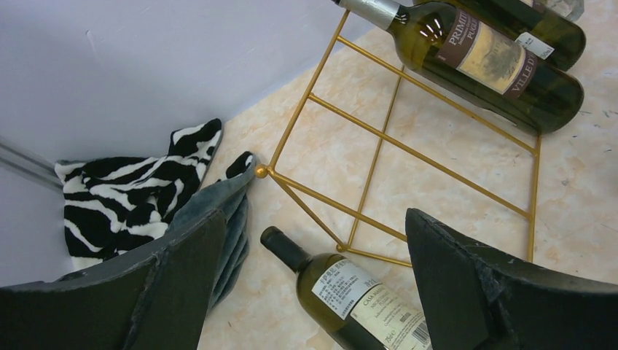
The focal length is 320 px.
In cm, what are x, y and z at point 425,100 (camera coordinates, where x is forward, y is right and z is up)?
(48.0, 17.0, 11.3)

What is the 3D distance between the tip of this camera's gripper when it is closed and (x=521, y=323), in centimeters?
9.5

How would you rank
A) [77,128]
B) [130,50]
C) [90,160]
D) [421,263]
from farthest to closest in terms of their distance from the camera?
[90,160] → [77,128] → [130,50] → [421,263]

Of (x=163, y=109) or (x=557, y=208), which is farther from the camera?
(x=163, y=109)

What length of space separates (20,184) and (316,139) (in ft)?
1.743

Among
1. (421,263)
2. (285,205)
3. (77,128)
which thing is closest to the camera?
(421,263)

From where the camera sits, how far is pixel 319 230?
17.25 inches

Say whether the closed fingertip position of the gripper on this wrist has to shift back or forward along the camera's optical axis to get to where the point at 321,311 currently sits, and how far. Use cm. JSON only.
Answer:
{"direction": "forward", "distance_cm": 16.4}

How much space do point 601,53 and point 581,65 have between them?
1.07 inches

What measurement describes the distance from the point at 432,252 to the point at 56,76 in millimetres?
627

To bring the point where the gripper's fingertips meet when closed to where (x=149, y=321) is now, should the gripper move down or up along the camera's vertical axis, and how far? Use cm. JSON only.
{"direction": "down", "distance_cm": 1.9}

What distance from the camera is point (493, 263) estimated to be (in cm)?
8.3

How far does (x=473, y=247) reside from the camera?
96 millimetres

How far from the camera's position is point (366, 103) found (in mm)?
526

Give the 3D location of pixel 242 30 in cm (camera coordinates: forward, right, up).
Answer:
(55.6, -12.7, 25.7)

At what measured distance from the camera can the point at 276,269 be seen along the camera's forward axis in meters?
0.433

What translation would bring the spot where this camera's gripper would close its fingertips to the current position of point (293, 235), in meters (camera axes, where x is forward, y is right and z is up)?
(0.302, -0.030, -0.066)

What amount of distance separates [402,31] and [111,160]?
0.588 metres

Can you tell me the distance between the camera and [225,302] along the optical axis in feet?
1.433

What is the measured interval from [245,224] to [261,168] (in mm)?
250

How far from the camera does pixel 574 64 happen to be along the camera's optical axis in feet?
1.356

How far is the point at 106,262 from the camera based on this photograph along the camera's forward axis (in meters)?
0.083

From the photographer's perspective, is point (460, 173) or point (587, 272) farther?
point (460, 173)

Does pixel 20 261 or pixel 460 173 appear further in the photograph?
pixel 20 261

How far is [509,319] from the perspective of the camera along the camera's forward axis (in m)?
0.070

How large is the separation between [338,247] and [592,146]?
31.7 centimetres

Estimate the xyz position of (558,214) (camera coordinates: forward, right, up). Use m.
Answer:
(0.334, 0.262, -0.042)
